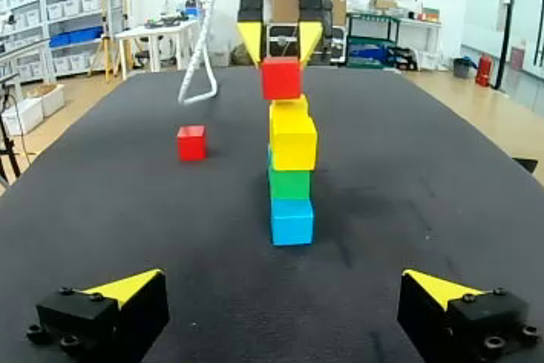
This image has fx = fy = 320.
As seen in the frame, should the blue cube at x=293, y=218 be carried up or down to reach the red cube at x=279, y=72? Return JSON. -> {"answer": "up"}
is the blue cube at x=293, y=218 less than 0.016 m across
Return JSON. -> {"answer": false}
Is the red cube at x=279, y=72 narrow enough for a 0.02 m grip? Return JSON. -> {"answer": false}
